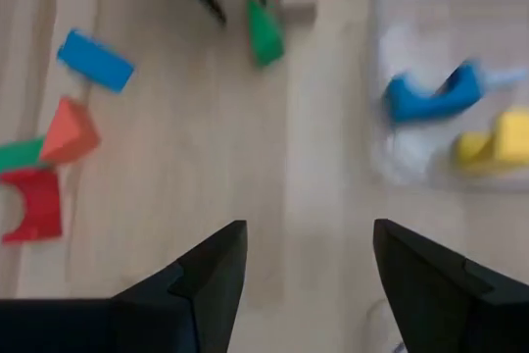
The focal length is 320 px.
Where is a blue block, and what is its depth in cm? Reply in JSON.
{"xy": [85, 54], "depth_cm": 28.1}
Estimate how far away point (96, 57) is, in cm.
28.4
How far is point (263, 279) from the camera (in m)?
0.255
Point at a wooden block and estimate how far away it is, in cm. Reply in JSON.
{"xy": [72, 138], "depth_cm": 25.9}
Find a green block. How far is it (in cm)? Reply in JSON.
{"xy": [265, 33], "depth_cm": 25.9}
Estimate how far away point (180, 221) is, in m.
0.269
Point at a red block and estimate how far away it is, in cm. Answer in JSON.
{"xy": [35, 181], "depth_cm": 26.6}
